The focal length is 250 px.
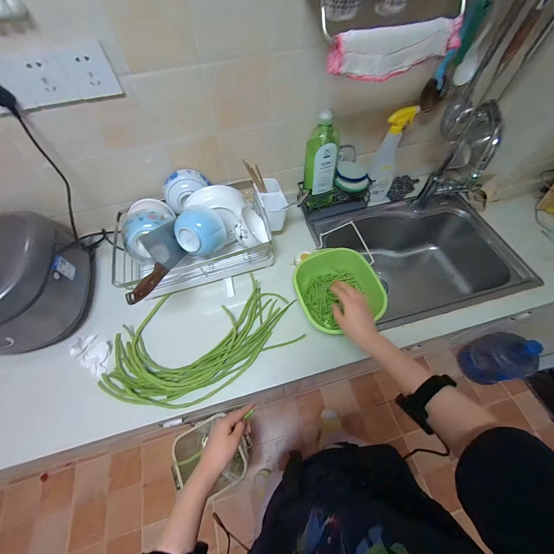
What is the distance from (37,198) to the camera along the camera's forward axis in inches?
25.85

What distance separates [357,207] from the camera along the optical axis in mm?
850

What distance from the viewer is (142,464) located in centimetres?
114.9

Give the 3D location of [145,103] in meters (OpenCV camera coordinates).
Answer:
(-0.303, -0.400, 0.574)

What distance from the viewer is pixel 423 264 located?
1038 millimetres

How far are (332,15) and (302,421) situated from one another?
1.381 metres

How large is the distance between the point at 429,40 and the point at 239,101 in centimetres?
42.0

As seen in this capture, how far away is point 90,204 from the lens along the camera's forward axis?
2.277 ft

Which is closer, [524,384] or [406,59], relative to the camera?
[406,59]

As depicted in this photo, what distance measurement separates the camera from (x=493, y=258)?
2.616 ft

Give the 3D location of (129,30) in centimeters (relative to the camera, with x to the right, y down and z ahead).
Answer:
(-28.5, -47.6, 48.0)

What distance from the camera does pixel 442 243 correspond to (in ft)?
3.107

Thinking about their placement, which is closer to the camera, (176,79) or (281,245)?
(176,79)

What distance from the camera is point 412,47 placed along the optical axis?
18.91 inches

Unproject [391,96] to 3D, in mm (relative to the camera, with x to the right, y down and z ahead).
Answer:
(329, -520, 718)

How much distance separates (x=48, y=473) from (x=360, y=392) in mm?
1463

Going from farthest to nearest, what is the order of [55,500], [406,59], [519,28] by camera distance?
1. [55,500]
2. [519,28]
3. [406,59]

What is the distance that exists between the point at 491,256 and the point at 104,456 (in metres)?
1.776

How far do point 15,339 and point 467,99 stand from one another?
1.307 metres

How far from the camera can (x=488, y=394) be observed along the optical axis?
129.0cm

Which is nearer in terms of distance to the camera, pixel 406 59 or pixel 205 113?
pixel 406 59

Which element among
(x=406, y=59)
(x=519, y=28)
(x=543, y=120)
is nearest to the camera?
(x=406, y=59)

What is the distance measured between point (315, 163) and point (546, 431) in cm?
164.8
